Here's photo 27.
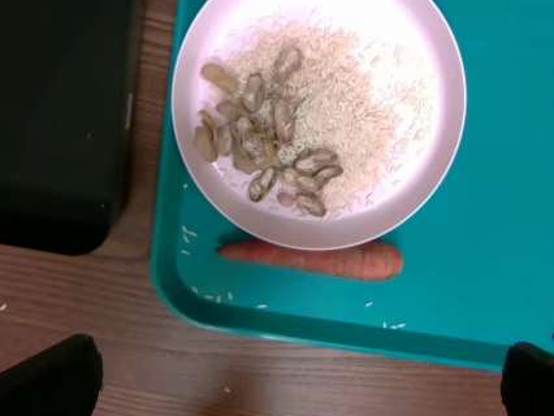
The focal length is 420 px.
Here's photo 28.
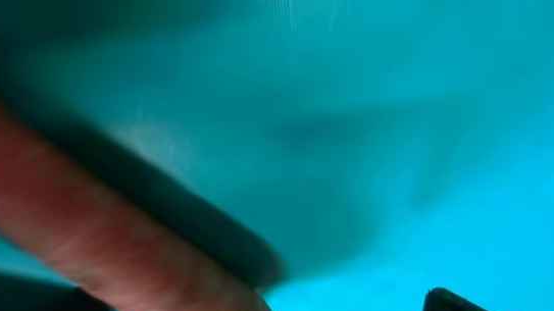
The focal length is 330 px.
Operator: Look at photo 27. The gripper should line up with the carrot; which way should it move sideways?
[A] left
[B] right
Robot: [B]
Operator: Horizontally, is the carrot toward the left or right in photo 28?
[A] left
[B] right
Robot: [A]
